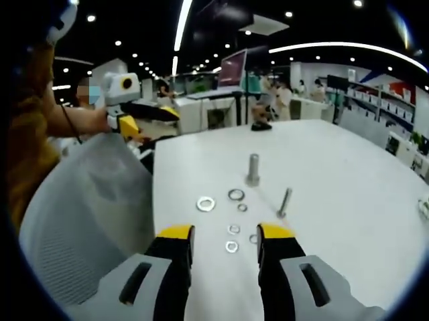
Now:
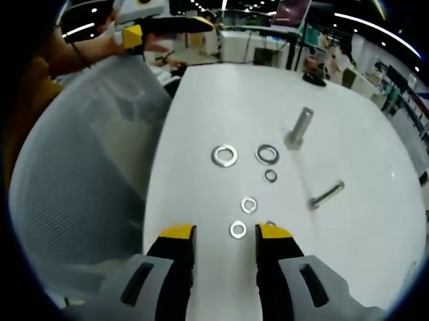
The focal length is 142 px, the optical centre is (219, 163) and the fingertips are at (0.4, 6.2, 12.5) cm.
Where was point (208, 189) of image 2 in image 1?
[201, 227]
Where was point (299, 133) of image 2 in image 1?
[254, 173]
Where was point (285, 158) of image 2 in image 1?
[249, 193]
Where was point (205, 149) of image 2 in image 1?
[190, 203]
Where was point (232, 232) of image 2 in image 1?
[227, 249]
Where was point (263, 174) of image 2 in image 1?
[237, 208]
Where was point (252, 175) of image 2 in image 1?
[229, 211]
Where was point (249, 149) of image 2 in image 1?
[221, 195]
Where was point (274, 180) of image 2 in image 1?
[246, 209]
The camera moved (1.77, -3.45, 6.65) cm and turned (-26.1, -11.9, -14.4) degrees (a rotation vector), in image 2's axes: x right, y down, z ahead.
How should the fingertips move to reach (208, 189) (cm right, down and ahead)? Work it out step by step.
In image 1: (201, 227)
Lens distortion: too large to triangulate
Estimated depth ≈ 16.5 cm
Right of the camera = (x - centre x) · depth / focal length = (208 - 219) · 16.5 / 142 = -1.3 cm
Down from the camera = (y - centre y) · depth / focal length = (189 - 163) · 16.5 / 142 = 3.0 cm
From the fingertips = (right, down, depth) - fingertips = (-1.3, 3.0, 16.5) - (0.4, 6.2, 12.5) = (-1.7, -3.2, 4.0) cm
If I closed now, would that point be between the fingertips? no
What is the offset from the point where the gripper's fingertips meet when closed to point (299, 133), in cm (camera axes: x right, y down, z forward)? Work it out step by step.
In image 1: (254, 173)
Lens distortion: too large to triangulate
Estimated depth ≈ 17.8 cm
Right of the camera ≈ 11.5 cm
Down from the camera ≈ -4.3 cm
From the fingertips = (right, down, depth) - fingertips = (11.5, -4.3, 17.8) - (0.4, 6.2, 12.5) = (11.1, -10.5, 5.3) cm
If I closed now, would that point be between the fingertips? no
